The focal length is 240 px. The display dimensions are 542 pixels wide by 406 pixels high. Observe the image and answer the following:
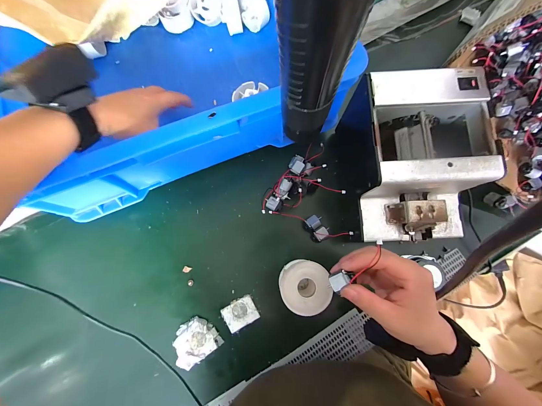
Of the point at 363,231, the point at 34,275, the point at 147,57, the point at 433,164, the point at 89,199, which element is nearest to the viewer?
the point at 433,164

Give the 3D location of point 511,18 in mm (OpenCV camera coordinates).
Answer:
(222, -170, 222)

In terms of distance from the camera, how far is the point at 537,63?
1.173 ft

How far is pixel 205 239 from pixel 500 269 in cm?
83.2

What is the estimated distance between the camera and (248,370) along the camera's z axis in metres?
0.335

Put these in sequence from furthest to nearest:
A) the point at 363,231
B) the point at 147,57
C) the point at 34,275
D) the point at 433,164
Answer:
the point at 147,57
the point at 34,275
the point at 363,231
the point at 433,164

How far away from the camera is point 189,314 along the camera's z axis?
0.352 meters

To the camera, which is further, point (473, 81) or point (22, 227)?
point (22, 227)

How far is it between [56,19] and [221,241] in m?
0.335

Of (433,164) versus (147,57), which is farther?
(147,57)

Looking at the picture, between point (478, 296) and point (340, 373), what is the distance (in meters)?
0.706

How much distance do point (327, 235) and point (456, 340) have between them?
17.7cm

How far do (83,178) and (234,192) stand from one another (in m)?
0.190

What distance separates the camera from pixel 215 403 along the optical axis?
0.327 m

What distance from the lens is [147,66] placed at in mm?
433

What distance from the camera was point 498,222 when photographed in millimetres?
360

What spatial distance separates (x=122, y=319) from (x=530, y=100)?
67.1cm

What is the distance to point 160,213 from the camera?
0.378 m

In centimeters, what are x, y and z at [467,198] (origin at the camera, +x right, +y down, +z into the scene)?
(28.3, -0.5, 34.7)

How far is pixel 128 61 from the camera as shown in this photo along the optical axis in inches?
16.95

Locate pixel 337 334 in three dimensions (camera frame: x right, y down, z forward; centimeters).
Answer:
(9.5, 18.7, 34.3)

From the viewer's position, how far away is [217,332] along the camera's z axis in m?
0.346
